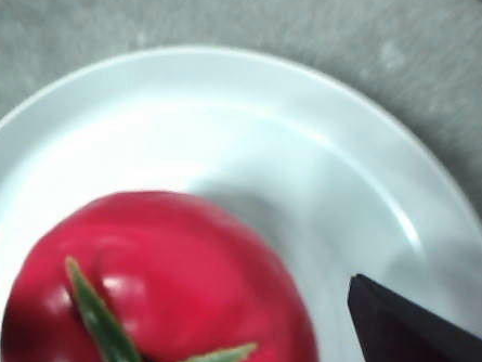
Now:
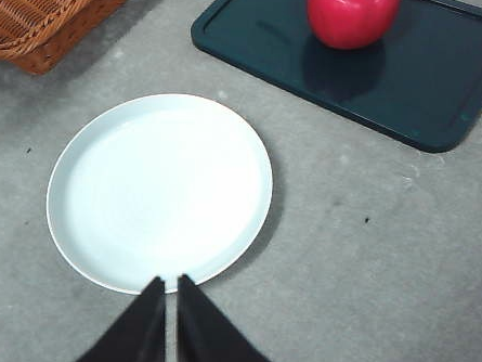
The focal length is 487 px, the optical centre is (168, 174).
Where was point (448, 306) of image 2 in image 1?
out of view
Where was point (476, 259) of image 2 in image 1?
out of view
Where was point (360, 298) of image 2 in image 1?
out of view
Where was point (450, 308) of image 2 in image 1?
out of view
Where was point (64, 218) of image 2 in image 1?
out of view
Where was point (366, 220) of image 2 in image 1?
out of view
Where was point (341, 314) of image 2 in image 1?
out of view
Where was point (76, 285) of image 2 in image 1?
out of view
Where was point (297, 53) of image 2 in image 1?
out of view
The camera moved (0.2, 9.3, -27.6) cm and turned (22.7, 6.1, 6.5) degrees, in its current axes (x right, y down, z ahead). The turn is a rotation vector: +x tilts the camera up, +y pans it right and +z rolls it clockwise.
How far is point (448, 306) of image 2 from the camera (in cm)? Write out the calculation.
In image 1: out of view, so can't triangulate
Estimated depth ≈ 32.7 cm
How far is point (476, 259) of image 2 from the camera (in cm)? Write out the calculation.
In image 1: out of view, so can't triangulate
Estimated depth ≈ 33.9 cm
